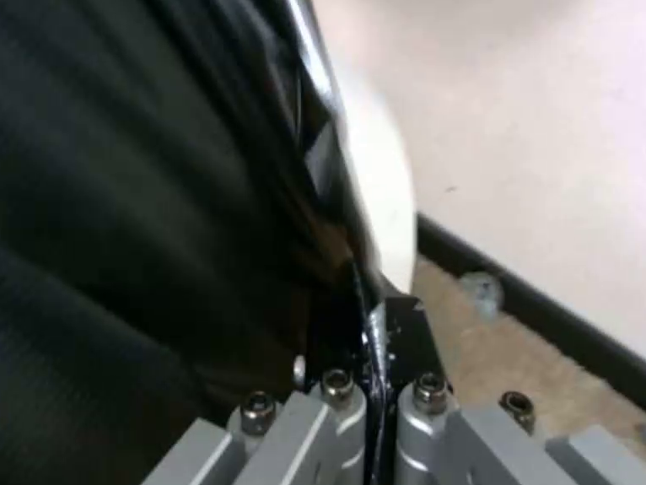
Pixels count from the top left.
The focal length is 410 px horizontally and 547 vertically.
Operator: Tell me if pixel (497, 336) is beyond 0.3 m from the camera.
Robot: yes
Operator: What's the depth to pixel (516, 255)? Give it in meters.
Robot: 0.50 m
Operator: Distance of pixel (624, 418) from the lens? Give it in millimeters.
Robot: 481 mm
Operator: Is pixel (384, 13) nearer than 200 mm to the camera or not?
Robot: no
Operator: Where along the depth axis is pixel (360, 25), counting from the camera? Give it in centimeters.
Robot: 46 cm
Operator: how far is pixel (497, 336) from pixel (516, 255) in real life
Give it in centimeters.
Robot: 9 cm
